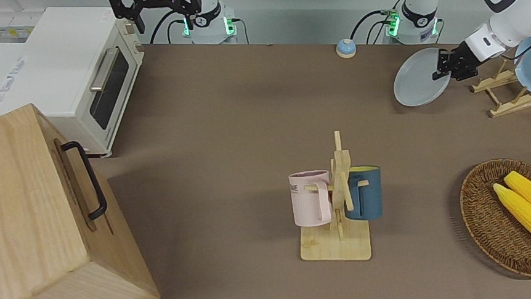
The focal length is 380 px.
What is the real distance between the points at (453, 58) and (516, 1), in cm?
20.0
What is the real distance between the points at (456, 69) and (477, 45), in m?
0.157
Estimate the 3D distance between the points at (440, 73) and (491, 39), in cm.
18.8
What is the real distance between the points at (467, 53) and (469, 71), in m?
0.099
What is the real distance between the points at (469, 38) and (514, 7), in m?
0.107
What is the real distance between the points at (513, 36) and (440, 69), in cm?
20.6
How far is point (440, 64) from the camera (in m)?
0.988
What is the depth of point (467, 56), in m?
0.926
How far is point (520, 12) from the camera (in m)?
0.798
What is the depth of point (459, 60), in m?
0.965
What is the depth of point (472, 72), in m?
1.003
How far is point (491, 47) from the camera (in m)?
0.856
